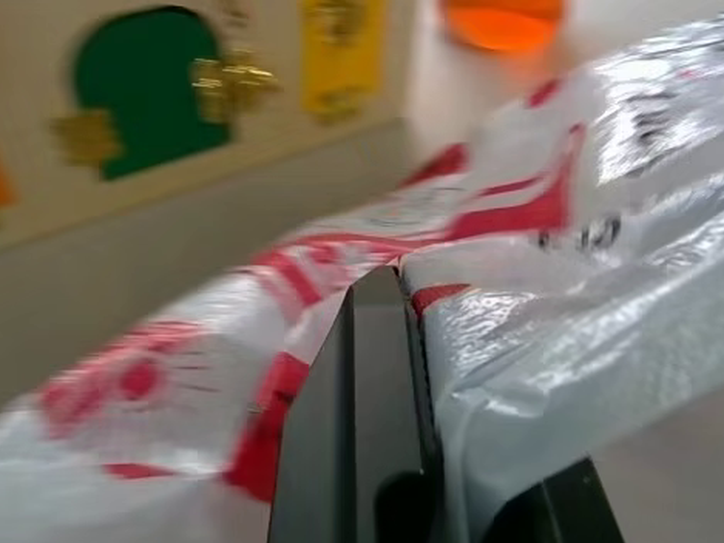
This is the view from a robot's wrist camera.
Query: Quick one: depth of the surface at <54, 148>?
Result: 8.5 in
Query: Find the distance between the surface at <723, 181> and the camera.
Result: 3.4 in
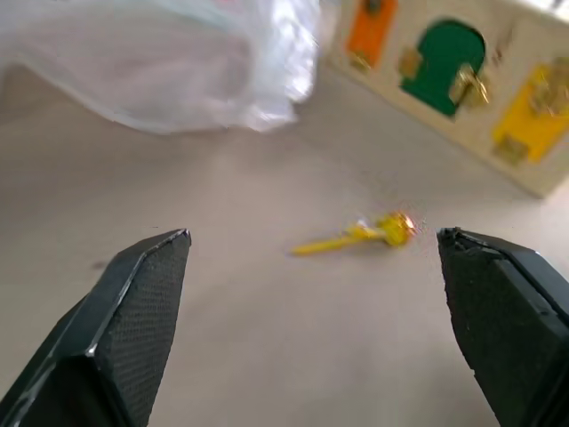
Query: Quick one: depth of the little yellow key at <360, 237>?
Result: 7.9 in
Query: Find the distance between the surface at <128, 329> and the camera.
Result: 2.5 in
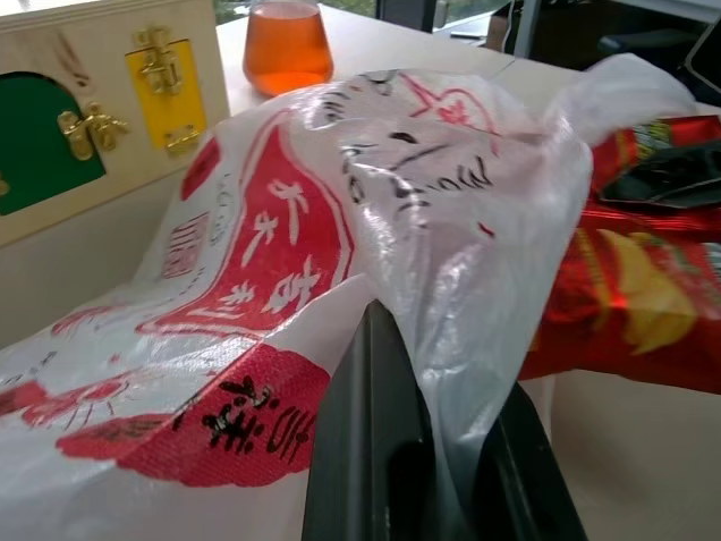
Query: Quick one: depth of the flask at <285, 47>?
Result: 15.0 in
Query: Find the distance between the surface at <329, 229> and the camera.
Result: 5.7 in
